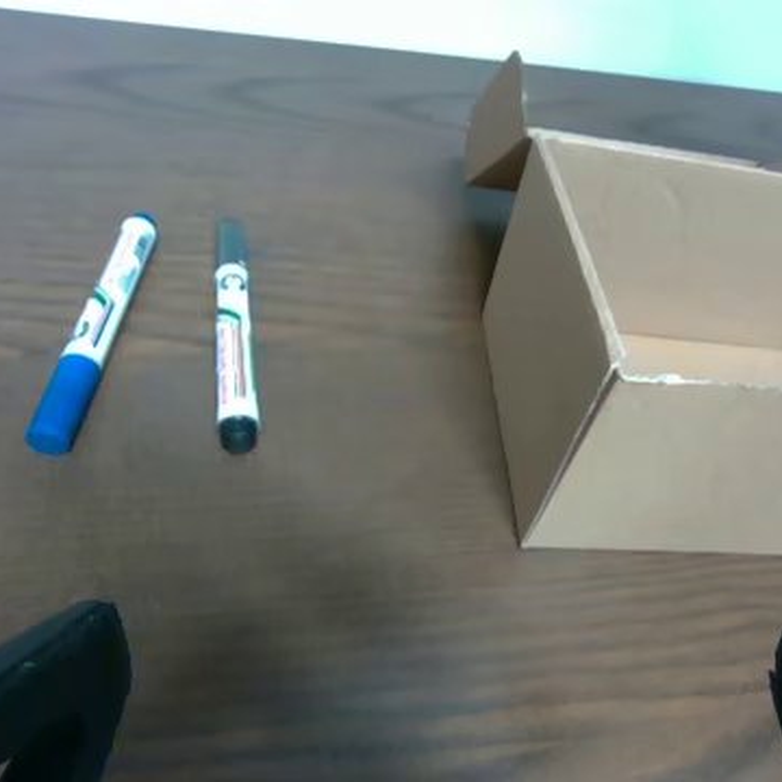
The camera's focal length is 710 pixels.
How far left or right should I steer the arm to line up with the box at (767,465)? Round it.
0.11 m right

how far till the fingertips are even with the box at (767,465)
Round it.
around 0.14 m

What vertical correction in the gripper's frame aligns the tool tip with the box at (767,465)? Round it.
0.06 m down

